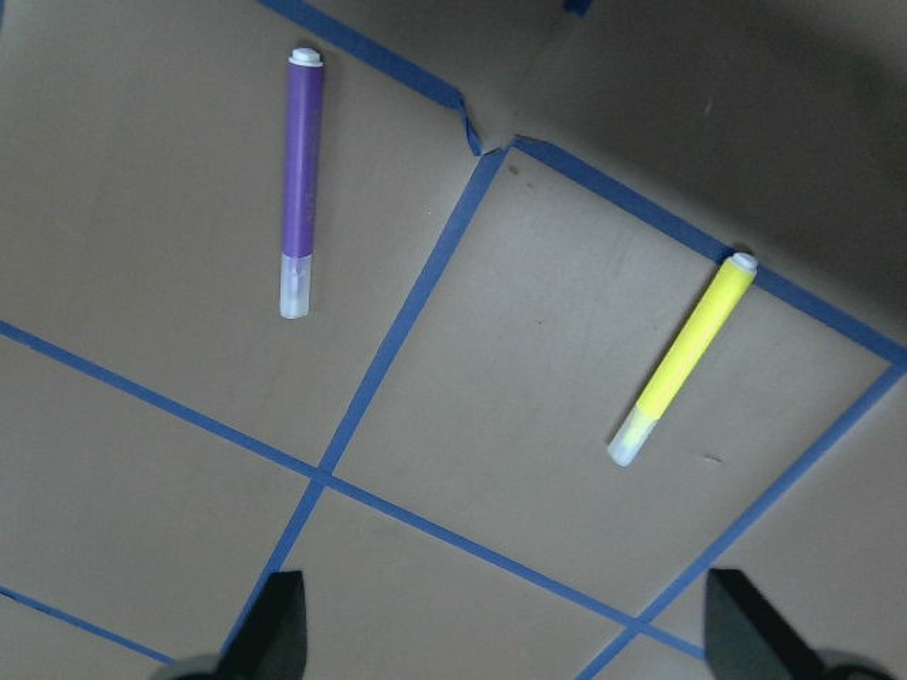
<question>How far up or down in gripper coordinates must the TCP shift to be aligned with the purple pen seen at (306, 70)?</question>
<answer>Up: 0.157 m.</answer>
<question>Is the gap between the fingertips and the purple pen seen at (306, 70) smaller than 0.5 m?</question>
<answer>Yes.</answer>
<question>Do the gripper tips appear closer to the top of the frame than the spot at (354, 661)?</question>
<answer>Yes.</answer>
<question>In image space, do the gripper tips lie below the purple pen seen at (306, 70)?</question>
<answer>Yes.</answer>
